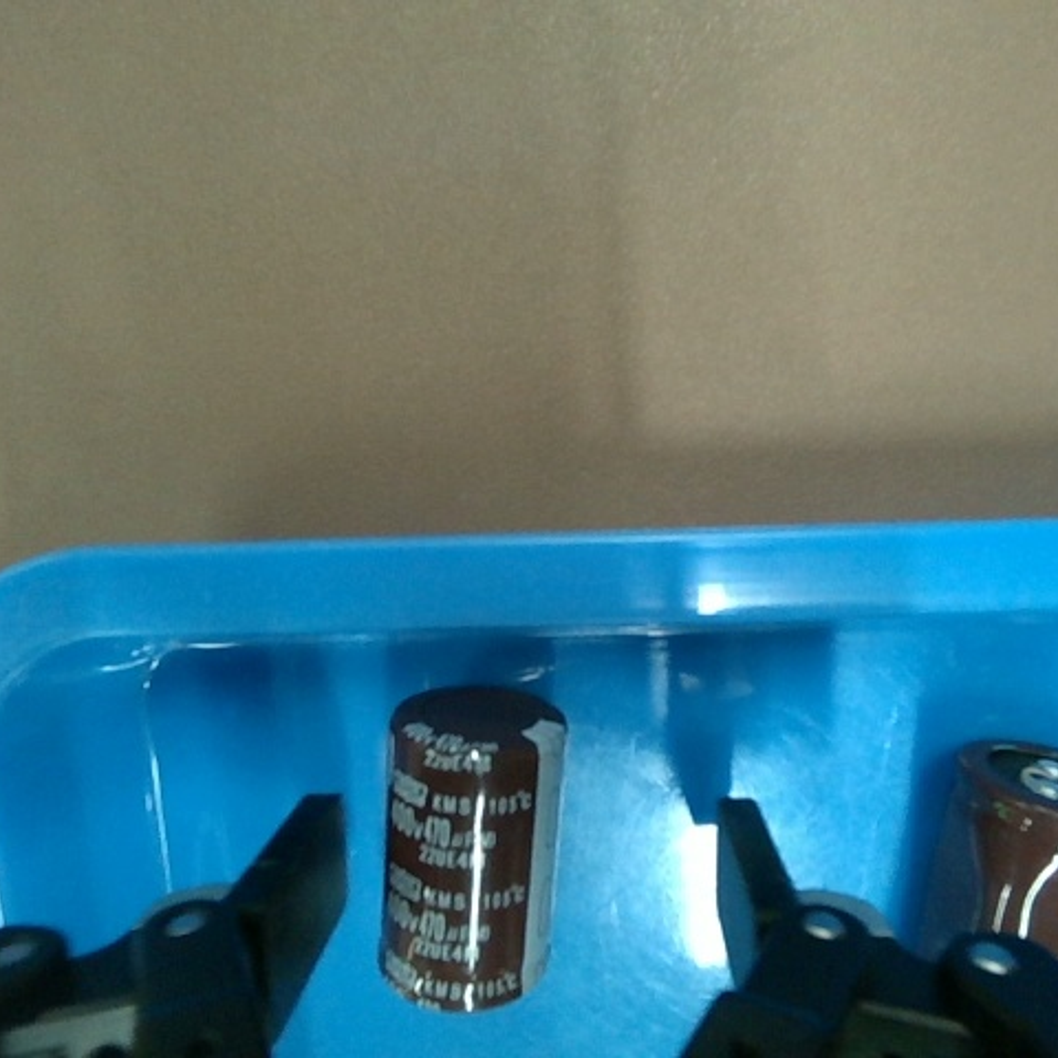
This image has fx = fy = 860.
brown capacitor visible? (Y/N)
=> Y
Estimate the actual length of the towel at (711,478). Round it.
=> The camera can't see the towel from here.
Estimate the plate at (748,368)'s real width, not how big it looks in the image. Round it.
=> This photo doesn't show any plate.
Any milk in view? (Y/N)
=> N
